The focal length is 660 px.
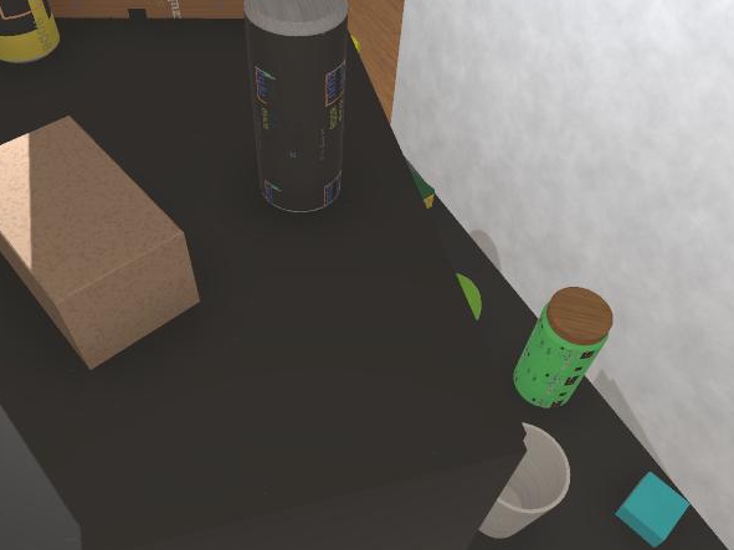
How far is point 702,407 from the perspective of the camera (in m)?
1.07

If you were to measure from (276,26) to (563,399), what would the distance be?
0.50 m

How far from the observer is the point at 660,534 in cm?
60.3

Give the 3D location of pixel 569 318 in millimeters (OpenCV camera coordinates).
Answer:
(183, 39, 601)

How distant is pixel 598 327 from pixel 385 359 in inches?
12.06

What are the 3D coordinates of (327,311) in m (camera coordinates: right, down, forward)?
(-0.023, 0.021, 0.380)

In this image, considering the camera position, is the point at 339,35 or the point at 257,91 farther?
the point at 257,91

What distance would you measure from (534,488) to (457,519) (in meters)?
0.23

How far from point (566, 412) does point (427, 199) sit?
31.2 cm

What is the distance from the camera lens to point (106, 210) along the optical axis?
1.099ft

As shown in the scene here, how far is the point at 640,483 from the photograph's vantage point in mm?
635

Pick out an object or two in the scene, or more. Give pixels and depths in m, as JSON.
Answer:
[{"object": "block", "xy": [652, 509], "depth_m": 0.616}, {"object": "box", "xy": [82, 237], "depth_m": 0.323}, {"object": "can", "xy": [297, 88], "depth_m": 0.345}, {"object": "jar", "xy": [563, 347], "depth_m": 0.605}]

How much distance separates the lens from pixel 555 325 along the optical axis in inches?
23.65

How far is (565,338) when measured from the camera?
599 millimetres

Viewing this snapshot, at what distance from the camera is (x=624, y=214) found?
1.07 m

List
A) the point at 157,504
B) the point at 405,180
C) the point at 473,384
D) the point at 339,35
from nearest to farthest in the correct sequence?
the point at 157,504 < the point at 339,35 < the point at 473,384 < the point at 405,180

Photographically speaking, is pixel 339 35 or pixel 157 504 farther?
pixel 339 35

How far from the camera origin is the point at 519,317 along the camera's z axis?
768 mm
